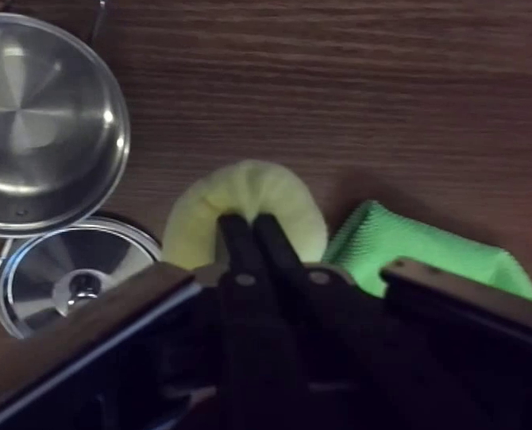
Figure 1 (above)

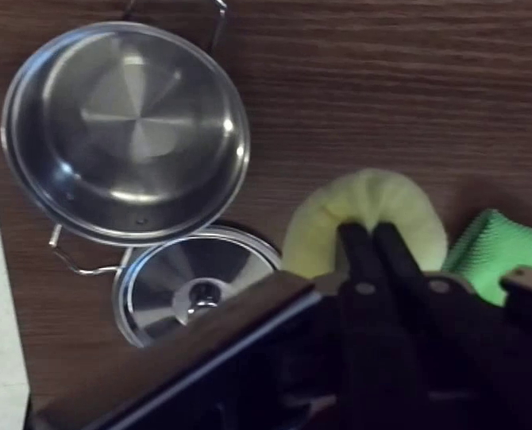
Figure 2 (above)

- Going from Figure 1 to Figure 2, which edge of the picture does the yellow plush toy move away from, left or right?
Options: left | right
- left
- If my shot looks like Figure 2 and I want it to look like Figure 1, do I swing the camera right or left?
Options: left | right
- right
